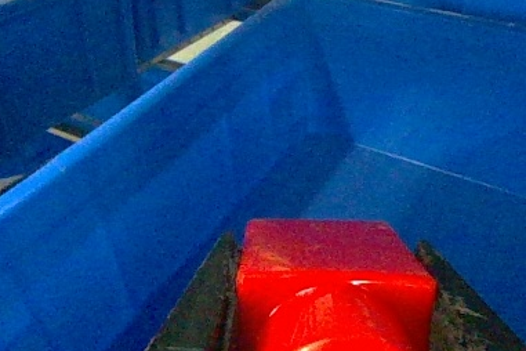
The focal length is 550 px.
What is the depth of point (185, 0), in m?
0.882
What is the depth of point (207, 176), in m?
0.452
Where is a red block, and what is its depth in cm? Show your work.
Pixel: (337, 296)
Edge pixels: (240, 333), (428, 333)
Apparent size = 428 - 240 = 188 px
Actual size ~ 2.8 cm
Distance from the camera = focal length * actual size / apparent size = 550 * 2.8 / 188 = 8.2 cm
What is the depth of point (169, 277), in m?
0.439
